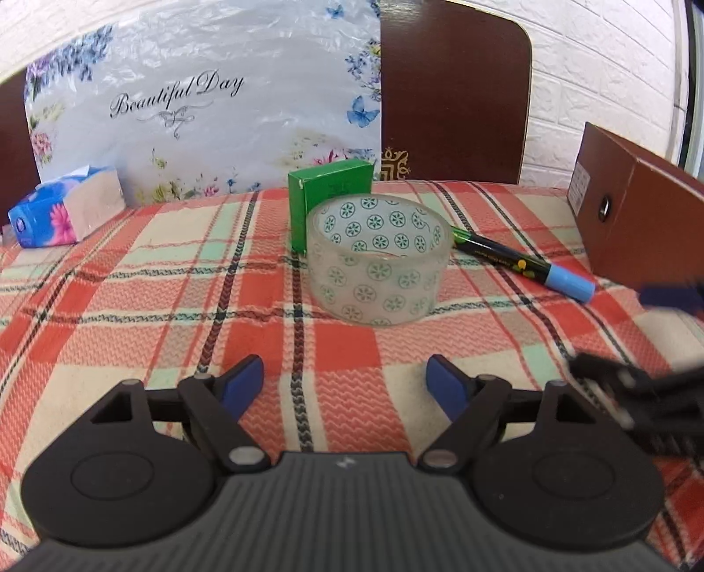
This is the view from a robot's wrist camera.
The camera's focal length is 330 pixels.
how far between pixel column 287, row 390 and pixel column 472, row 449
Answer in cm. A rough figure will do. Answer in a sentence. A straight line from pixel column 287, row 390 to pixel column 472, row 449 would be 10 centimetres long.
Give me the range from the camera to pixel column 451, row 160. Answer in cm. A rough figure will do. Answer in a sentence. From where the picture was taken, pixel column 451, row 160 is about 38 centimetres away.
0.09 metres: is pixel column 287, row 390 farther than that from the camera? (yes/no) Yes.
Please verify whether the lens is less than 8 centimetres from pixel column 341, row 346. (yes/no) No.
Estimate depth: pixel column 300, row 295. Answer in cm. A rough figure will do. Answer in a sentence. In camera coordinates, pixel column 300, row 295 has a depth of 20 centimetres.
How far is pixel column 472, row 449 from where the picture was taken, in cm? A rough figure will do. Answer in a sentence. Pixel column 472, row 449 is at a depth of 6 centimetres.
